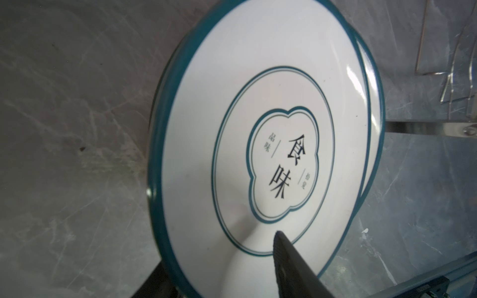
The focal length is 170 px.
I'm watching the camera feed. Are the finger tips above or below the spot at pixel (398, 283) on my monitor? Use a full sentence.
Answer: In the image, the finger tips are above the spot at pixel (398, 283).
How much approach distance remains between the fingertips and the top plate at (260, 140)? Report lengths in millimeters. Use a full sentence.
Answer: The along-axis distance from the fingertips to the top plate at (260, 140) works out to 31 millimetres.
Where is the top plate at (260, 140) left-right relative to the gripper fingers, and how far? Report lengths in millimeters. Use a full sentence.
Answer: Measured sideways from the fingers, the position of the top plate at (260, 140) is 17 millimetres to the right.
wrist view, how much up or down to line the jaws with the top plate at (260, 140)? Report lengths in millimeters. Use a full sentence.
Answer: In the end effector frame, the vertical misalignment between the approach axis and the top plate at (260, 140) is 45 millimetres up.
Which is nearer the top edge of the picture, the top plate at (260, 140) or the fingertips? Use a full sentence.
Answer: The top plate at (260, 140) is closer to the top edge than the fingertips.
